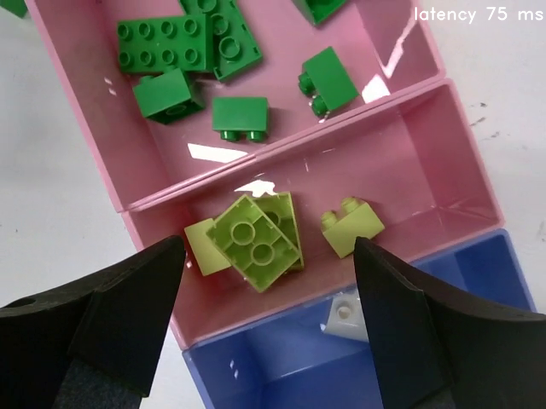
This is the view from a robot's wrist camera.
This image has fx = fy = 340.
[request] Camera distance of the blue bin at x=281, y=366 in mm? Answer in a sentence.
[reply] In camera coordinates, the blue bin at x=281, y=366 has a depth of 235mm.
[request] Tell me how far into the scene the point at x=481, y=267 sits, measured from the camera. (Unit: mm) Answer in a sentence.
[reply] The distance between the camera and the point at x=481, y=267 comes out to 188mm.
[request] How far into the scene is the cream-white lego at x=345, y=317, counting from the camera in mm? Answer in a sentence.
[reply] As far as I can tell, the cream-white lego at x=345, y=317 is 210mm from the camera.
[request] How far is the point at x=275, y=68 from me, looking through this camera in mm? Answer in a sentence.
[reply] The point at x=275, y=68 has a depth from the camera of 219mm.
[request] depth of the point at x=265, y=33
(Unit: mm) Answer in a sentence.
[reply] The camera sees the point at x=265, y=33 at a depth of 218mm.
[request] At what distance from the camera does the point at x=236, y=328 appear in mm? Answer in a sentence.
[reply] The point at x=236, y=328 lies at roughly 164mm from the camera.
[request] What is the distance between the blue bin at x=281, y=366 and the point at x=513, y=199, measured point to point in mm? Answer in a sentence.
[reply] From the blue bin at x=281, y=366 to the point at x=513, y=199 it is 195mm.
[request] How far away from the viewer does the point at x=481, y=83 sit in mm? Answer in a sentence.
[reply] The distance from the camera to the point at x=481, y=83 is 217mm.
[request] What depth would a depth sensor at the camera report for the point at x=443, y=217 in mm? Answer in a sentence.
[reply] The point at x=443, y=217 sits 194mm from the camera.
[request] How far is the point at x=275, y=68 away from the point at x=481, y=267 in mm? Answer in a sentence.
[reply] The distance of the point at x=275, y=68 from the point at x=481, y=267 is about 174mm.
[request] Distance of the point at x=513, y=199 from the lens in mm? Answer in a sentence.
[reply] The depth of the point at x=513, y=199 is 222mm.
